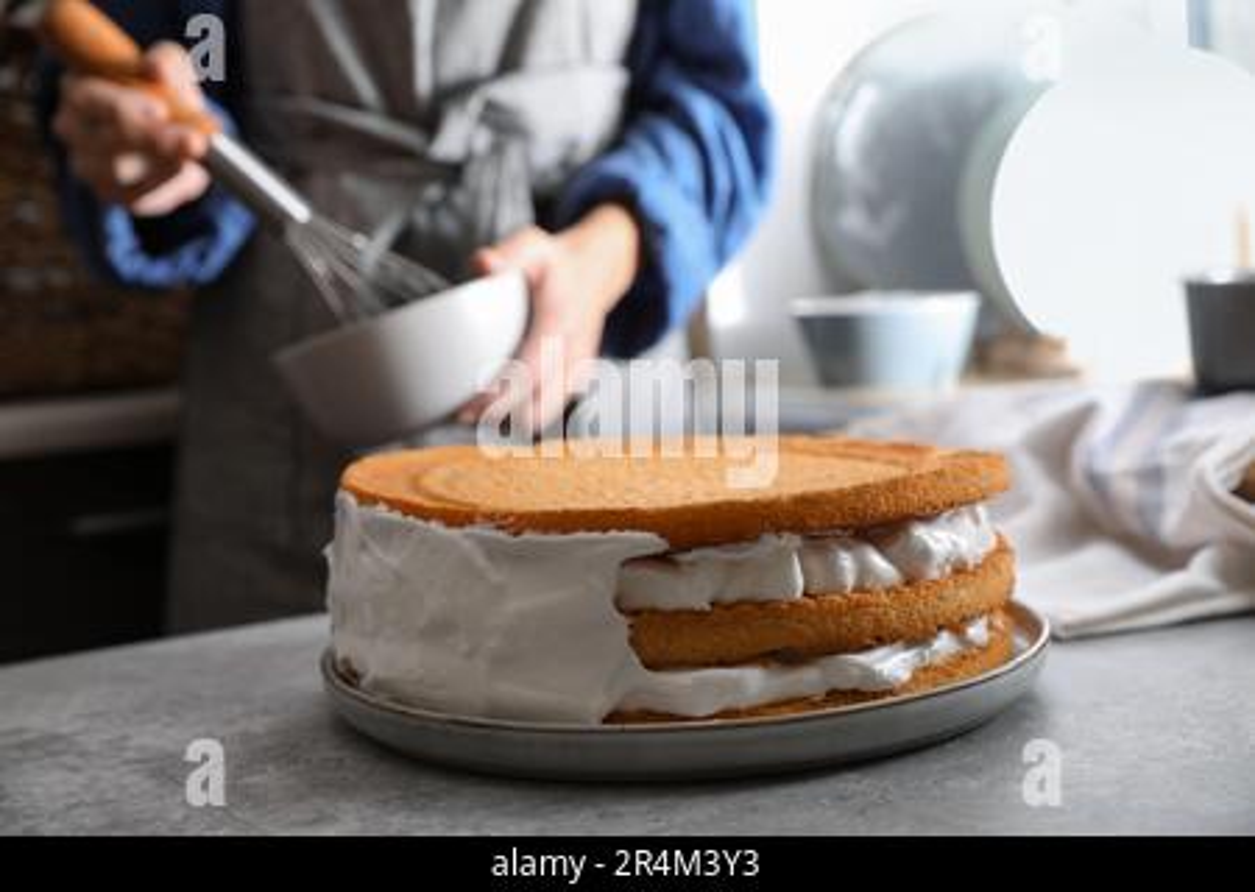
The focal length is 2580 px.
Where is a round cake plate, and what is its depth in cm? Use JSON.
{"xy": [695, 740], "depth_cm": 87.5}
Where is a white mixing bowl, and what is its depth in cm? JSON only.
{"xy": [408, 363], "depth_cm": 128.2}
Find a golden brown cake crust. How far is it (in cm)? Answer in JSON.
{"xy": [681, 489], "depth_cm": 95.5}
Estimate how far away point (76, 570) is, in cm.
169.8
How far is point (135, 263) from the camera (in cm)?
152.1
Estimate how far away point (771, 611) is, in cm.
90.1
